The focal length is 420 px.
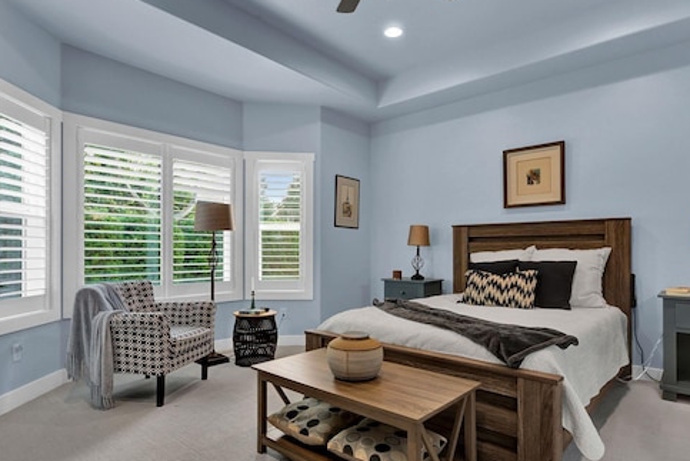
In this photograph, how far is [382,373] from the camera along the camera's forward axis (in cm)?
225

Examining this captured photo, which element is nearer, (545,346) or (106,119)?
(545,346)

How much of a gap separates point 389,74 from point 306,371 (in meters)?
3.71

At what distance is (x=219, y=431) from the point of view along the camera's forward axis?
106 inches

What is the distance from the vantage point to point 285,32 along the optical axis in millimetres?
3926

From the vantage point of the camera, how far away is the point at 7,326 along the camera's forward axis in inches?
120

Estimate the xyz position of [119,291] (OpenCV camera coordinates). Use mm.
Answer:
(-1821, 497, 3485)

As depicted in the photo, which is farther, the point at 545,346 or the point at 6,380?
the point at 6,380

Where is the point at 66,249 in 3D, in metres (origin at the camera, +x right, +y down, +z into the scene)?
(-2.37, 0.16, 3.69)

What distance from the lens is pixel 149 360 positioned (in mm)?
3083

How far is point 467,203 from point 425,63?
1610 millimetres

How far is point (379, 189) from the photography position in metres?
5.58

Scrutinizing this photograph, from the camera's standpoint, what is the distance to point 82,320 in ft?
10.6

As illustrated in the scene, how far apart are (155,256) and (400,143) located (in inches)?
124

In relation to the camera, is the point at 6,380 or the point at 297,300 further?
the point at 297,300

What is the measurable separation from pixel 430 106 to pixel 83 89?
3.55 metres

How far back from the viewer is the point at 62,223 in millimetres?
3678

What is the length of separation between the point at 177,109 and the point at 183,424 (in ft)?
10.3

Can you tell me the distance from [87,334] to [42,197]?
119cm

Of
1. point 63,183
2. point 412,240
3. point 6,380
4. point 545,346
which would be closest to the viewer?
point 545,346

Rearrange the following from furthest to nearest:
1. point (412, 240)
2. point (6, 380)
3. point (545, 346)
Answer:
point (412, 240)
point (6, 380)
point (545, 346)

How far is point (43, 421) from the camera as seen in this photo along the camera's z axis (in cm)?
285

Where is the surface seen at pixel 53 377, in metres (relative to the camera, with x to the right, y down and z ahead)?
(-2.35, 1.19, 3.50)
